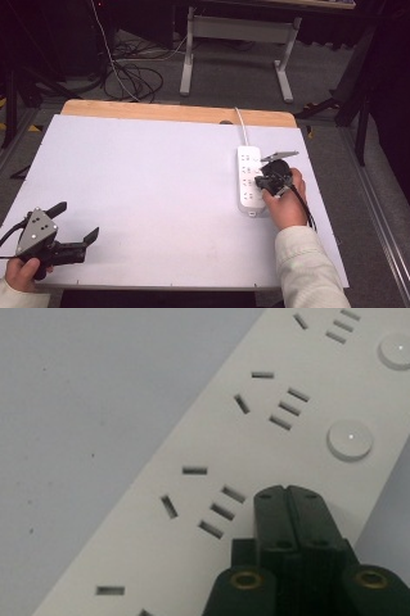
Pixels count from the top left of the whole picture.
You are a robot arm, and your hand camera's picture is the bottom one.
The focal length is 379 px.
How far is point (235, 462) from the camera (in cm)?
11.7
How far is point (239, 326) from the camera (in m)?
0.175
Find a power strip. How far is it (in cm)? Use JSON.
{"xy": [223, 444], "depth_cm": 11.8}
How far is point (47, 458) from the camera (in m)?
0.148
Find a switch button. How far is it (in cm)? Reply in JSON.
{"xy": [350, 440], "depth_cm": 11.9}
